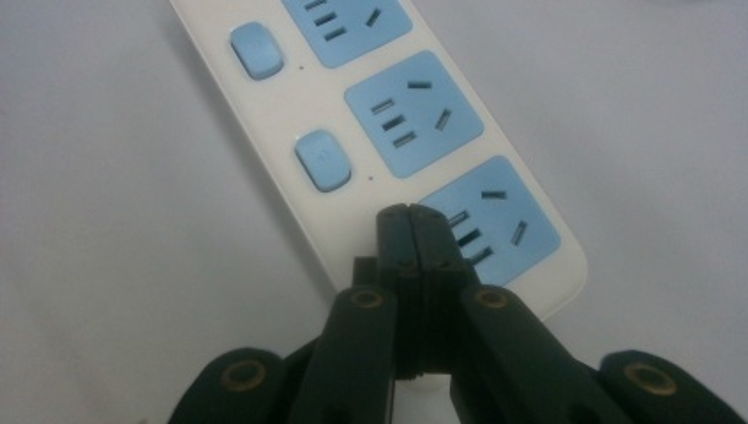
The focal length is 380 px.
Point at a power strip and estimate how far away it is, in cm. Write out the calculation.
Location: (374, 135)
Edge pixels: (289, 205), (468, 85)
Span in pixels = sqrt((468 - 289)^2 + (205 - 85)^2) = 216 px
Physical span: about 6.9 cm
Depth = focal length * physical span / span in pixels = 380 * 6.9 / 216 = 12.1 cm
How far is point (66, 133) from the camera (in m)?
0.140
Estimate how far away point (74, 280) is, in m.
0.130
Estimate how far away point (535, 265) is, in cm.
11.4
